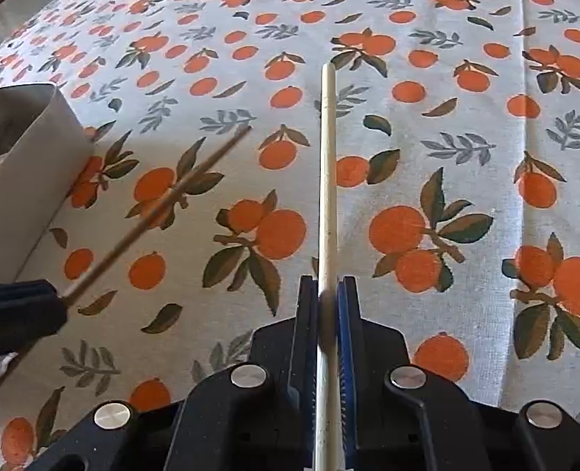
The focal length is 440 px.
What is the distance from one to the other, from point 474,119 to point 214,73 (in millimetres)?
187

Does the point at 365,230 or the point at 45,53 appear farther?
the point at 45,53

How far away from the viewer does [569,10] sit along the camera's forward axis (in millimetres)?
265

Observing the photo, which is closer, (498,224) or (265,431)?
(265,431)

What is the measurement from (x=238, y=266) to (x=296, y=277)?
0.03 m

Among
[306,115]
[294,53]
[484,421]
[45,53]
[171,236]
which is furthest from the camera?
[45,53]

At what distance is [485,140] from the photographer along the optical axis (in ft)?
0.69

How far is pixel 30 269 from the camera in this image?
0.753 feet

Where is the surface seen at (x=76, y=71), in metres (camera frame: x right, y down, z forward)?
(-0.215, -0.154, 0.371)

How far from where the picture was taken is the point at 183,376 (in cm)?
17.4

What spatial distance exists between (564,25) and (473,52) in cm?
9.3

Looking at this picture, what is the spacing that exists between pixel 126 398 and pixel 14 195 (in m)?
0.14

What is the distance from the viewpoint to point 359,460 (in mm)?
71

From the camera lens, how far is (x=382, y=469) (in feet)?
0.23

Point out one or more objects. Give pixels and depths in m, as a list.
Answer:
- pale chopstick (326, 188): 0.149 m
- brown chopstick (167, 202): 0.234 m
- orange-print cloth (542, 146): 0.198 m
- tray (40, 139): 0.228 m

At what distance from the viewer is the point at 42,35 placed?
483 millimetres

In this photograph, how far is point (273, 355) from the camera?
94 mm

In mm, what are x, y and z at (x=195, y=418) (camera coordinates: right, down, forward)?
(-17, 33, 72)
